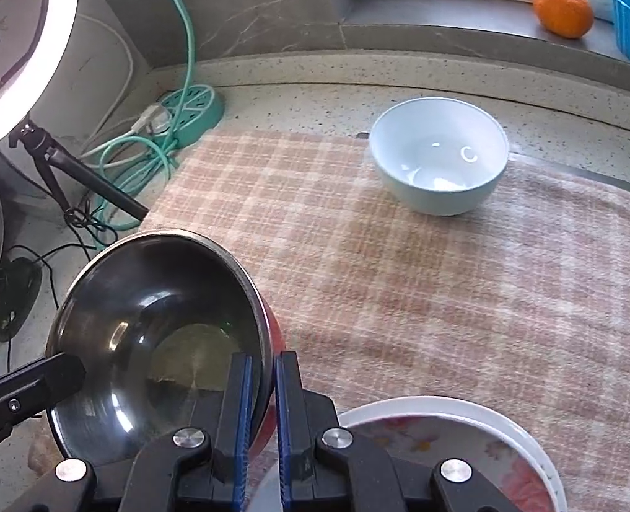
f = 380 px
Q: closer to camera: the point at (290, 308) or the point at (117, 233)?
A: The point at (290, 308).
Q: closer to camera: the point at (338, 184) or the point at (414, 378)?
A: The point at (414, 378).
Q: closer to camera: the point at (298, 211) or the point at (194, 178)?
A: The point at (298, 211).
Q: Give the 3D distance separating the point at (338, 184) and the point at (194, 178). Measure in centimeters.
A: Approx. 16.2 cm.
